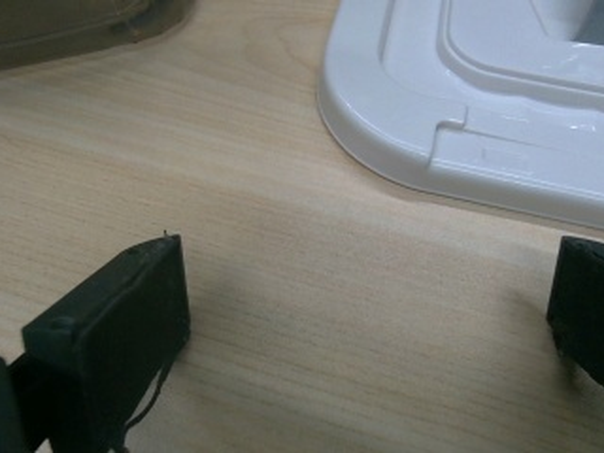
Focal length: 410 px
[request] Which of the white lid at pixel (536, 114) or pixel (333, 419) is the shorter distance from the camera?
A: pixel (333, 419)
B: the white lid at pixel (536, 114)
[reply] A
[request] Is pixel (144, 108) more in the foreground than pixel (440, 201)?
A: Yes
B: No
[reply] B
[request] Would you say pixel (520, 210) lies more than 15 centimeters from where the camera is?
A: Yes
B: No
[reply] B
